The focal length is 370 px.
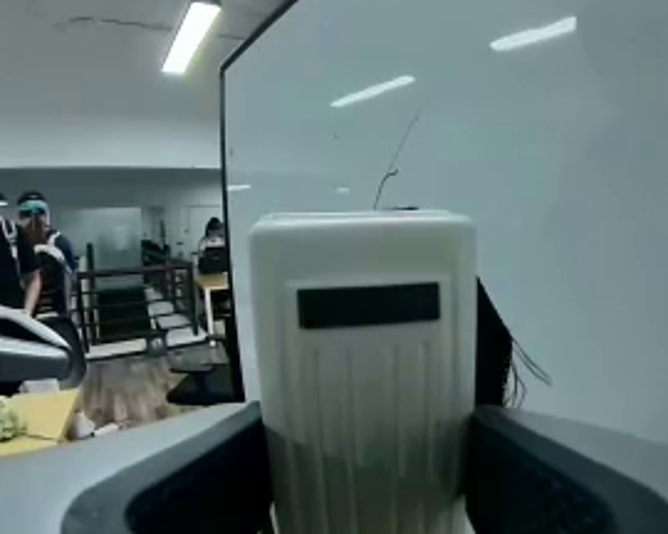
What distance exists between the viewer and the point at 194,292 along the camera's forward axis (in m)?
4.95

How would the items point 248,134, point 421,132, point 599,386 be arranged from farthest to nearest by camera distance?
point 248,134 → point 421,132 → point 599,386

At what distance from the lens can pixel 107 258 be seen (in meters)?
5.17

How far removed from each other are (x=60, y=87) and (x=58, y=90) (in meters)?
0.04

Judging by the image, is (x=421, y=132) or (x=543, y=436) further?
(x=421, y=132)

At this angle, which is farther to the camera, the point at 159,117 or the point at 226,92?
the point at 159,117

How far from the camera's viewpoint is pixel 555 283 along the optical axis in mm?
281

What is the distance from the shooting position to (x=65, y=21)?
325.2 centimetres

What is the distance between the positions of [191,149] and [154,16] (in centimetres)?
180.5

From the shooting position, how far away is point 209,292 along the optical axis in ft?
15.54

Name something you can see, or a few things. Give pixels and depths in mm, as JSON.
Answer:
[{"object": "white eraser", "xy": [359, 401], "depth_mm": 85}]

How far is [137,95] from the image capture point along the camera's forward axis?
4.25m

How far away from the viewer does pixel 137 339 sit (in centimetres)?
473.2

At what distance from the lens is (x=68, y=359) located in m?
0.32

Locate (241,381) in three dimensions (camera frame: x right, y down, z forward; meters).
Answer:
(-0.218, 0.271, 0.860)

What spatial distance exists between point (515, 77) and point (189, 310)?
5306mm

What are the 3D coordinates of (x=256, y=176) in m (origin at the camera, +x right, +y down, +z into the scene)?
(-0.150, -0.170, 0.693)

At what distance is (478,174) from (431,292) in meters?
0.28
